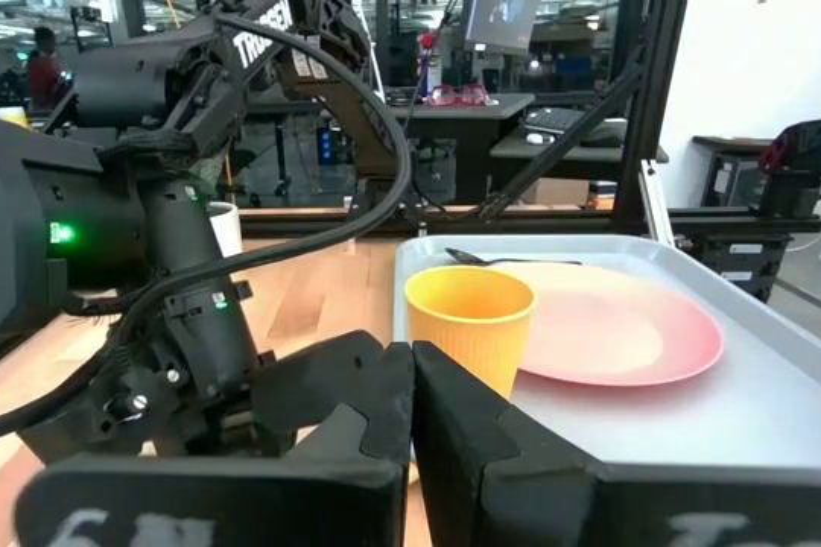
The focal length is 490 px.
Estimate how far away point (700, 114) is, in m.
3.101
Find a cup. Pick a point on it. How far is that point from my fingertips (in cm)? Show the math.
Where the fingertips would meet: at (408, 364), depth ≈ 11.0 cm
Cup: at (470, 328), depth ≈ 26.6 cm
Forward = object depth - fingertip depth = 26.6 - 11.0 = 15.6 cm
Right of the fingertips ≈ 4.8 cm
Down from the fingertips ≈ 0.8 cm
Total distance = sqrt(forward^2 + right^2 + down^2) = sqrt(15.6^2 + 4.8^2 + 0.8^2) = 16.3 cm
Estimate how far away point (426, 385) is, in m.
0.085
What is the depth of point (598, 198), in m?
0.918
